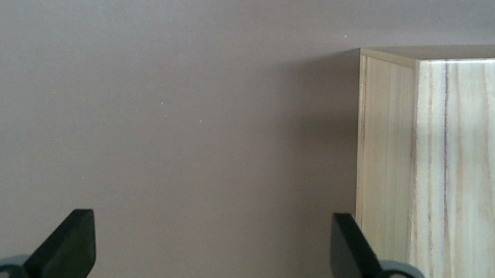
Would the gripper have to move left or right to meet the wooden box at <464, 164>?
Right
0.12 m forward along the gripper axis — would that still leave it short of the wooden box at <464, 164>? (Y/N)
Y
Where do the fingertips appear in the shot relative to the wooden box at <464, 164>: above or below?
Below
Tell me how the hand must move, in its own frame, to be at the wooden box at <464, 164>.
Right by 0.247 m; down by 0.044 m; forward by 0.254 m
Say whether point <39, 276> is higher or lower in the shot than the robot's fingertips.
Lower
